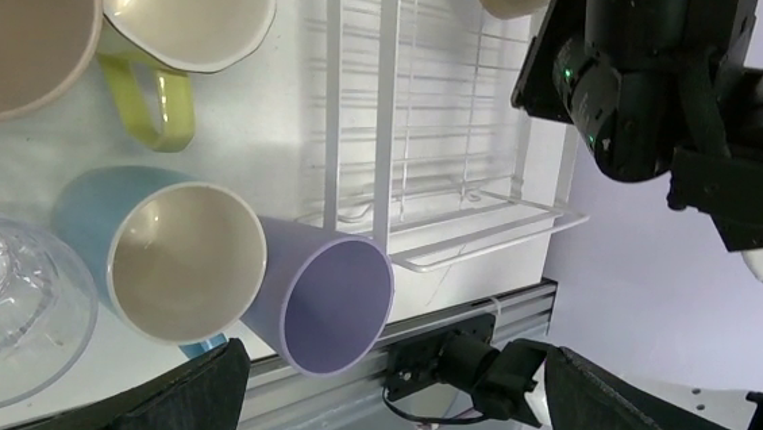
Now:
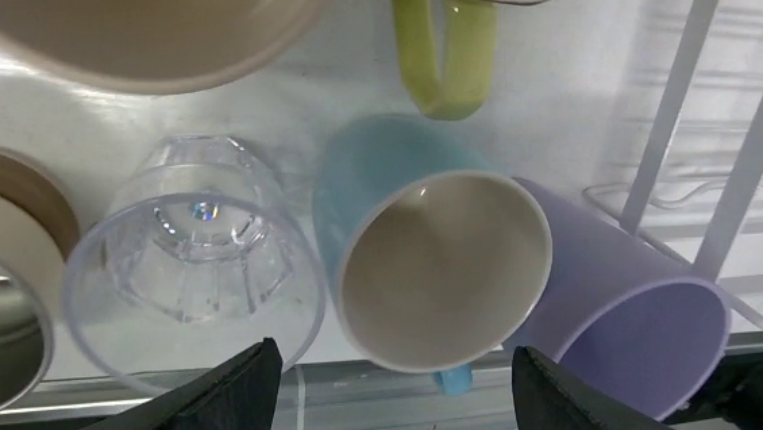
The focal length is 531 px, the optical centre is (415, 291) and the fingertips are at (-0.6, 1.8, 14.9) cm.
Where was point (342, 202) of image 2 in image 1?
[87, 228]
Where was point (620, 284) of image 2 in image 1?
[313, 248]
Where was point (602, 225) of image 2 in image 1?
[304, 227]
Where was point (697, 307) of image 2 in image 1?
[369, 263]
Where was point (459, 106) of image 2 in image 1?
[178, 139]
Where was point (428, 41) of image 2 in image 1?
[143, 103]
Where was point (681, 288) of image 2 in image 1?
[351, 246]
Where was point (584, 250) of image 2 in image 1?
[289, 237]
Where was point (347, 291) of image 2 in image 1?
[120, 300]
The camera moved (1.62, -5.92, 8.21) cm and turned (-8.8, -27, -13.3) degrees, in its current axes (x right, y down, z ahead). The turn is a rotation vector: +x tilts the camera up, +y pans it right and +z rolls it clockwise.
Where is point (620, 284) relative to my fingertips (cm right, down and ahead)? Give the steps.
In image 1: (313, 248)
Lens distortion: small
With the camera's turn undone = (313, 248) rotated by (8.8, 27, 13.3) degrees = (591, 168)
Parallax in y = 168 − 284 = -116 px
Pixels from centre = 168 − 291 = -123 px
Depth = (focal length × move down − pixels from centre × move ahead) ÷ parallax = (531 × (-5.92) − (-123) × 8.21) ÷ (-116) = (-3143.52 − (-1009.83)) ÷ (-116) = -2133.69 ÷ (-116) = 18.4 cm
Right of the camera = (x − centre x) × depth ÷ focal length = (620 − 415) × 18.4 ÷ 531 = 7.1 cm
Down from the camera = (y − centre y) × depth ÷ focal length = (284 − 291) × 18.4 ÷ 531 = -0.2 cm
Offset = (right, down, depth) − fingertips = (7.1, -0.2, 18.4) − (-0.6, 1.8, 14.9) = (7.7, -2.0, 3.5) cm
Between the fingers? no
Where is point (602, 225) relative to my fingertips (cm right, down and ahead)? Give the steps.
In image 1: (304, 227)
Lens distortion: small
With the camera's turn undone = (304, 227) rotated by (8.8, 27, 13.3) degrees = (587, 144)
Parallax in y = 144 − 225 = -81 px
Pixels from centre = 144 − 291 = -147 px
Depth = (focal length × move down − pixels from centre × move ahead) ÷ parallax = (531 × (-5.92) − (-147) × 8.21) ÷ (-81) = (-3143.52 − (-1206.87)) ÷ (-81) = -1936.65 ÷ (-81) = 23.9 cm
Right of the camera = (x − centre x) × depth ÷ focal length = (602 − 415) × 23.9 ÷ 531 = 8.4 cm
Down from the camera = (y − centre y) × depth ÷ focal length = (225 − 291) × 23.9 ÷ 531 = -3.0 cm
Offset = (right, down, depth) − fingertips = (8.4, -3.0, 23.9) − (-0.6, 1.8, 14.9) = (9.0, -4.8, 9.0) cm
Between the fingers? no
